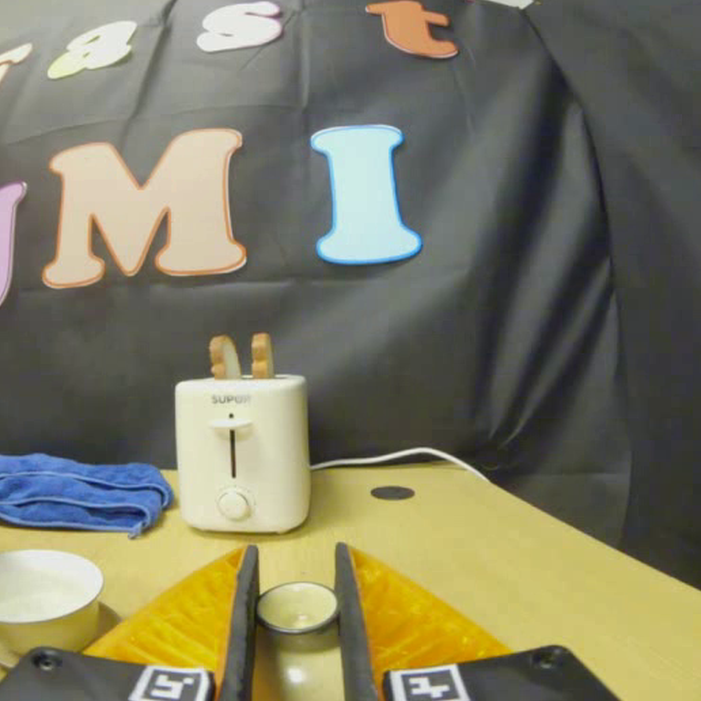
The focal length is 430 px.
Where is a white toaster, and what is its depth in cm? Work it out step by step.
Position in the image: (243, 413)
Endpoints: (177, 456), (308, 453)
Apparent size = sqrt((308 - 177)^2 + (456 - 453)^2) = 131 px
True size ≈ 14.2 cm
Distance = focal length * true size / apparent size = 430 * 14.2 / 131 = 46.6 cm
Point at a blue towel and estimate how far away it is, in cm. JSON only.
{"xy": [38, 491], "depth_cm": 43.6}
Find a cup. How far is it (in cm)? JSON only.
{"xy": [21, 592], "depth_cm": 19.1}
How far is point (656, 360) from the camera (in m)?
0.53
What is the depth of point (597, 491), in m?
0.63
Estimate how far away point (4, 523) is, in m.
0.39
